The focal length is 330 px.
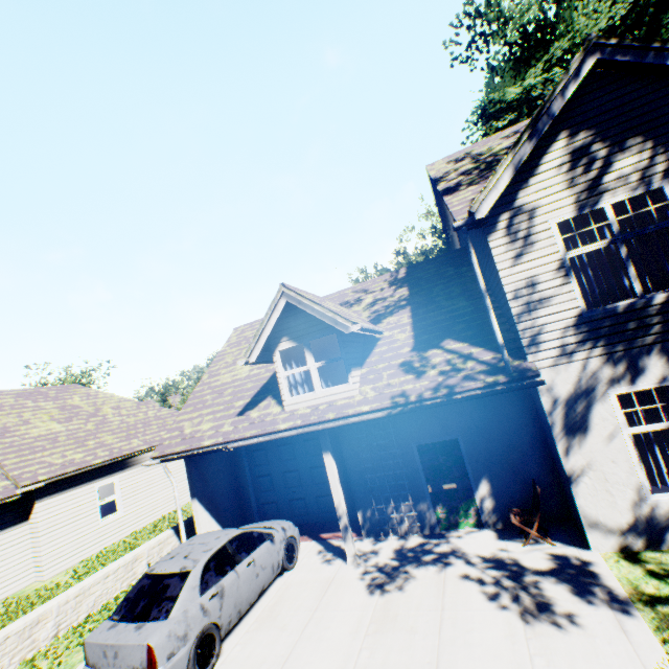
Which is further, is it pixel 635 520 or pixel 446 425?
pixel 446 425

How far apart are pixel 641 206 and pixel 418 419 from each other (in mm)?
6434

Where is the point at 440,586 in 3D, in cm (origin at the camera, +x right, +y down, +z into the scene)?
(203, 483, 640)

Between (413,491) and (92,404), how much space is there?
58.9 feet

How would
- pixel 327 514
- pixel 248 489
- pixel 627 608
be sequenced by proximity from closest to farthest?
pixel 627 608 → pixel 327 514 → pixel 248 489

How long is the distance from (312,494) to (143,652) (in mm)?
6404

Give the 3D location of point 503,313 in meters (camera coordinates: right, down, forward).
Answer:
(4.10, -0.52, 8.12)

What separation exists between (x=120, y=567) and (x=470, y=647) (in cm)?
967

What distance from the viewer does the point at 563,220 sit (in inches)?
264

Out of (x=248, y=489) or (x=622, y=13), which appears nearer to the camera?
(x=248, y=489)

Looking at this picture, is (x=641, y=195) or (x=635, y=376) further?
(x=641, y=195)

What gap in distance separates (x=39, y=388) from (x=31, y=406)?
6.38 ft

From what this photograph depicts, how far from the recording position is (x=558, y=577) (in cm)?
588

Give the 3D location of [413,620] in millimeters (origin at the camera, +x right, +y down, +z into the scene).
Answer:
(1354, 4904, 5738)

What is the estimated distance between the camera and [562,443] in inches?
258

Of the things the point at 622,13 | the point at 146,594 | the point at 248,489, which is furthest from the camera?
the point at 622,13

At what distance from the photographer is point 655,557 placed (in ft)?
19.0

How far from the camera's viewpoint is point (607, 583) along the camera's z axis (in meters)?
5.46

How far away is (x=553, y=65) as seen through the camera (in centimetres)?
3045

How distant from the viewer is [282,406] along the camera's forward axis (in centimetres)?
924

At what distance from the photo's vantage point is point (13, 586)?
11.5 meters

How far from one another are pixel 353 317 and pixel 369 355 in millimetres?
1174

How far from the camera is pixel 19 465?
12609mm
